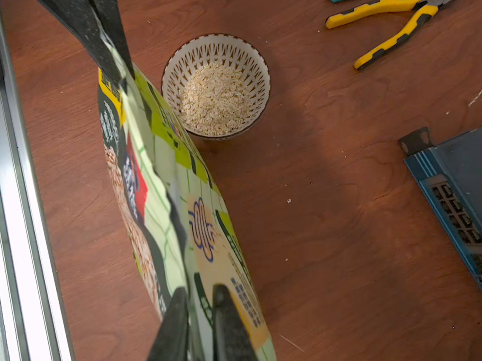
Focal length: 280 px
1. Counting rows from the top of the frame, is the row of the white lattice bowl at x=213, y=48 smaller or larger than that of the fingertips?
smaller
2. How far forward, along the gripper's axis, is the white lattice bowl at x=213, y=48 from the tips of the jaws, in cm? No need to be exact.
28
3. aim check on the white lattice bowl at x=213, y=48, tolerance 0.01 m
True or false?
false
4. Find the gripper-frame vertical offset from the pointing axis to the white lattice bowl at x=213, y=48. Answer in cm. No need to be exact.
3 up
